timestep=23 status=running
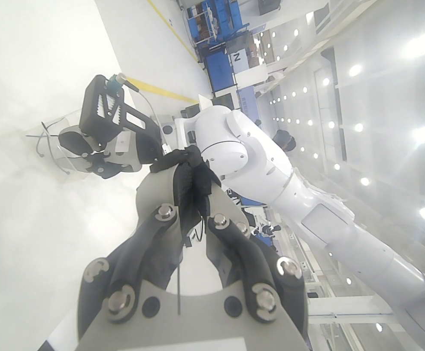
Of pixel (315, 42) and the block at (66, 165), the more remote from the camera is pixel (315, 42).
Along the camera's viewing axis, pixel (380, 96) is 4.16m out.
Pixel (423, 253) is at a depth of 4.06m.
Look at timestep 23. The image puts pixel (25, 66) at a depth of 0.26m.
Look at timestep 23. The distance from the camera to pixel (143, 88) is 2.06m.
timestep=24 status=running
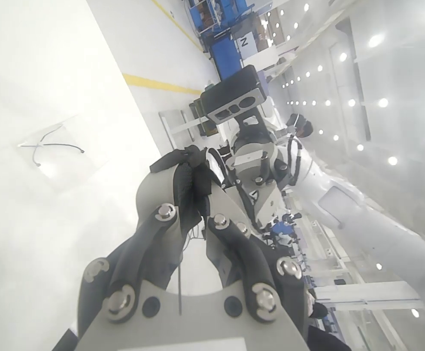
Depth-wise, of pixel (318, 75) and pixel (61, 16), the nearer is pixel (61, 16).
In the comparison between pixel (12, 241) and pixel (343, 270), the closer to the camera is pixel (12, 241).
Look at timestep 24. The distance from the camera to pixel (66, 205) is 0.29m.
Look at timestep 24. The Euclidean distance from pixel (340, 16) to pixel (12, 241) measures 6.70m.
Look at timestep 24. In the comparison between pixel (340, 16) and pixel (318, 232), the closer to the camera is pixel (340, 16).
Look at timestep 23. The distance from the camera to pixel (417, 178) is 3.90m.
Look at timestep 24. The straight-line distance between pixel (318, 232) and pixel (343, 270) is 1.03m.
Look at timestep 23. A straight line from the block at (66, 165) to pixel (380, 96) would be 5.54m long.
